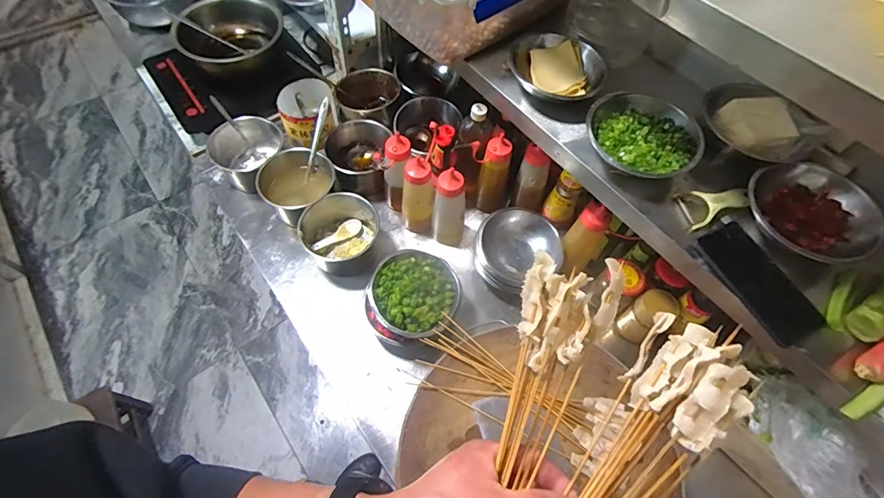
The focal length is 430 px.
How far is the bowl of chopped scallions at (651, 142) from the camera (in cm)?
64.8
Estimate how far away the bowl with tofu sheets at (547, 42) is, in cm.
73.4
